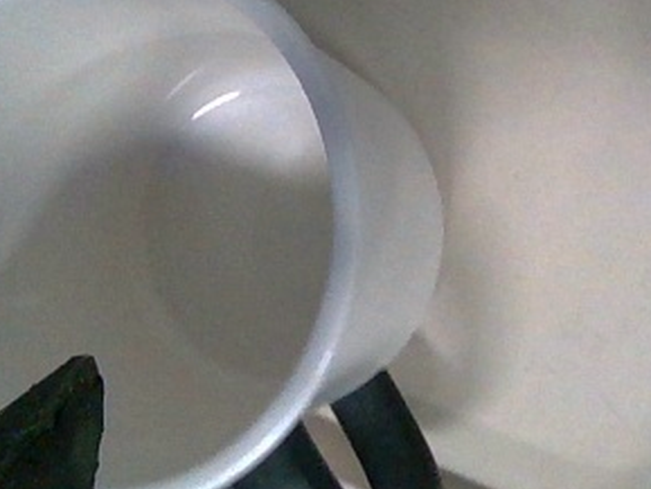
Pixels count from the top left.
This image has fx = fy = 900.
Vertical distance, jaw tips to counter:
113 mm
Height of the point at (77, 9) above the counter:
74 mm
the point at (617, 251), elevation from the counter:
0 mm
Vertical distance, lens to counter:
214 mm
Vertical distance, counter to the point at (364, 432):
39 mm
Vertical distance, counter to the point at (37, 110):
65 mm
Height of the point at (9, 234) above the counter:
63 mm
